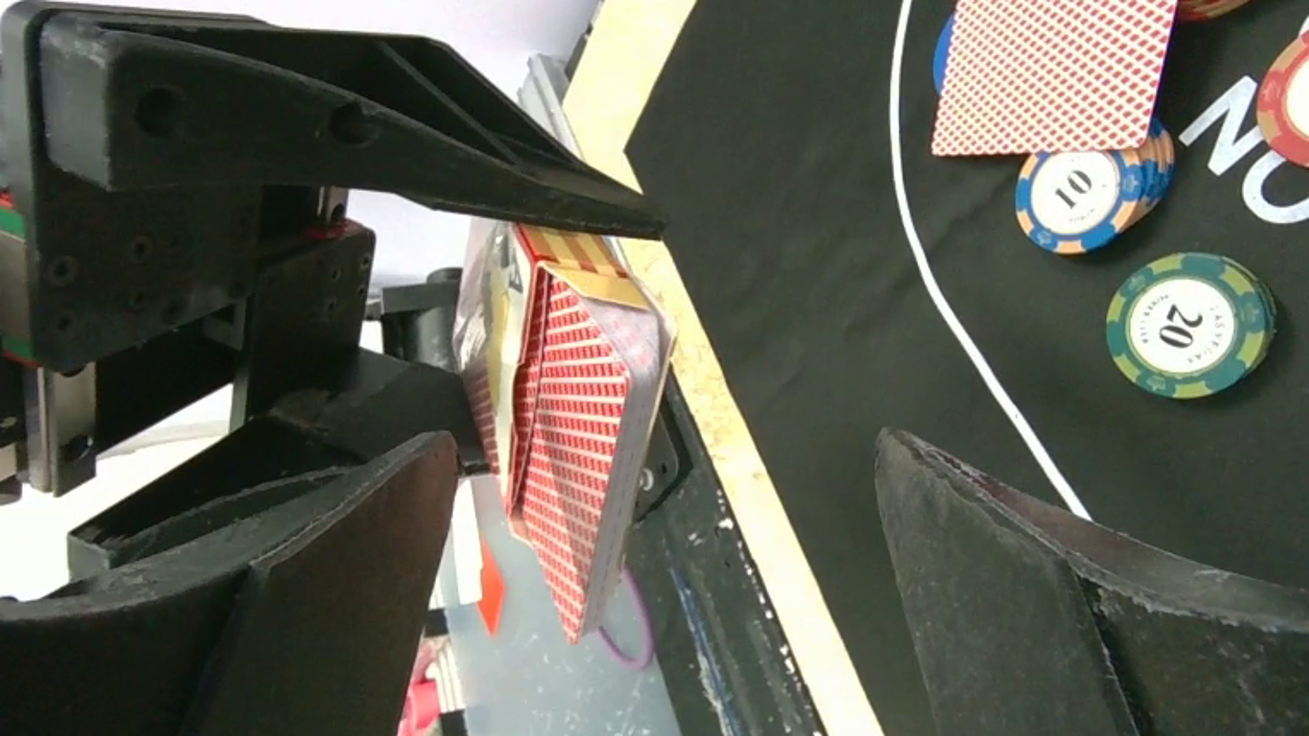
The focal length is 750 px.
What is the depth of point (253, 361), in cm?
17.8
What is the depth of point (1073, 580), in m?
0.078
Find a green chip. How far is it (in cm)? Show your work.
Location: (1191, 309)
Edge pixels: (1190, 254), (1190, 398)
Apparent size = 398 - 254 = 144 px
Physical size: about 4.0 cm
Depth = focal length * physical size / apparent size = 750 * 4.0 / 144 = 20.8 cm
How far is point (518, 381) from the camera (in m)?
0.167
